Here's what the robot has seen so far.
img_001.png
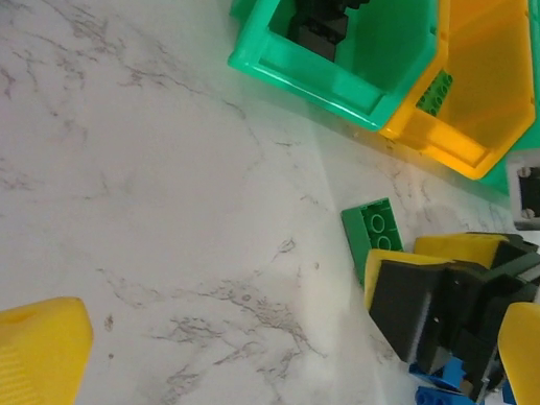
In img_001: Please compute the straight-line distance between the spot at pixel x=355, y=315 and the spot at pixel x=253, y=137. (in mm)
146 mm.
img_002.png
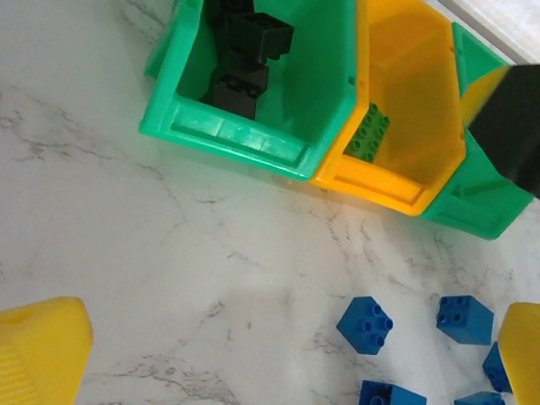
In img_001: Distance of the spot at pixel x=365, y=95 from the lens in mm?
275 mm.
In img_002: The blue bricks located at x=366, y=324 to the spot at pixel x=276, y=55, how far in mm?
207 mm.
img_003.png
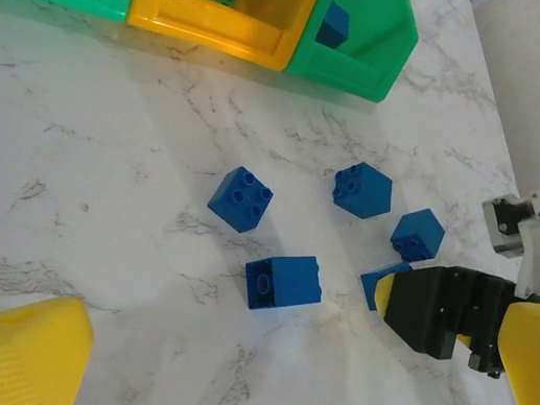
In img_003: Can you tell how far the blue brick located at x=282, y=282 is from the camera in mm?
261 mm.
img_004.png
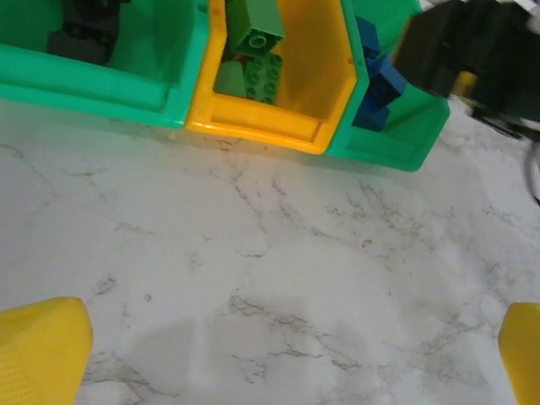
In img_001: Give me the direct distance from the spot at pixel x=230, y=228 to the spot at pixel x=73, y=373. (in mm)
165 mm.
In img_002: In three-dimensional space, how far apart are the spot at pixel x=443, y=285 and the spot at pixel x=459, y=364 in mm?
75 mm.
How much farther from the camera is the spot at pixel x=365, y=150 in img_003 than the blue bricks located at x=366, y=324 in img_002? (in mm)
92 mm.
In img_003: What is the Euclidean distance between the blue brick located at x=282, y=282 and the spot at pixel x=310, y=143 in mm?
141 mm.
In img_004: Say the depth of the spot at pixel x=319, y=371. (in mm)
305 mm.
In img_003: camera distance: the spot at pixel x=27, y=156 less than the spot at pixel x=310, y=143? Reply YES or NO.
YES.
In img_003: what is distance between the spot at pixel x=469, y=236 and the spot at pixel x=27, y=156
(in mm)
457 mm.
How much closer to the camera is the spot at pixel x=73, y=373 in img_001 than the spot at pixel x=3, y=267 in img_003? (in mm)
111 mm.
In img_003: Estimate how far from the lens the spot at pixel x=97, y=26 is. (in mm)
262 mm.
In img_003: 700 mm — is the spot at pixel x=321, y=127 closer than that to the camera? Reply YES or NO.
YES.
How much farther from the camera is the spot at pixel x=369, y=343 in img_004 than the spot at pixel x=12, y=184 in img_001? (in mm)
136 mm.
